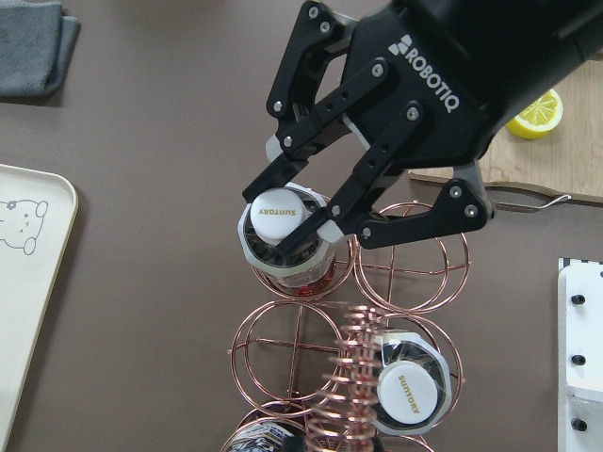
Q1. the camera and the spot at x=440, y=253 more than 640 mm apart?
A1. no

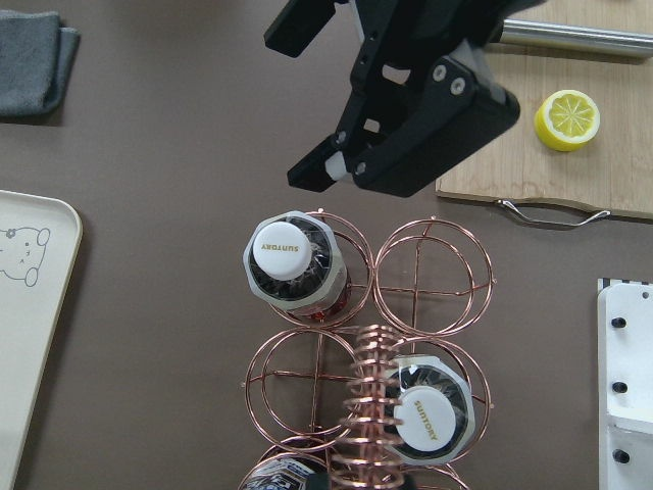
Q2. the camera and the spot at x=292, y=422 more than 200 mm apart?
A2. yes

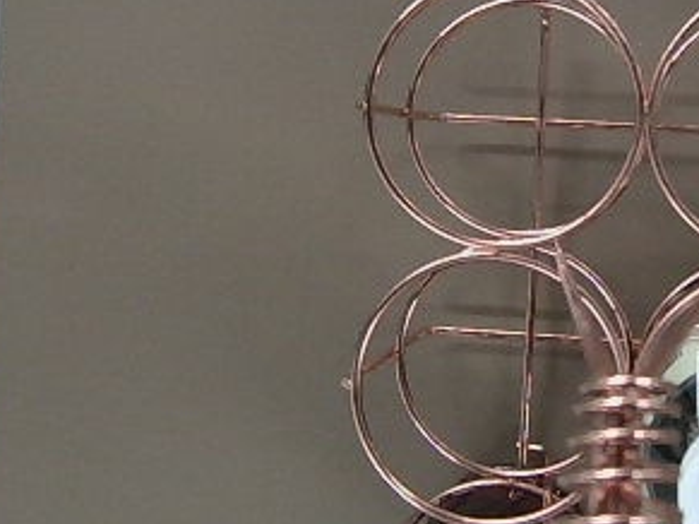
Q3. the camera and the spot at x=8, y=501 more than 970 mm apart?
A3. no

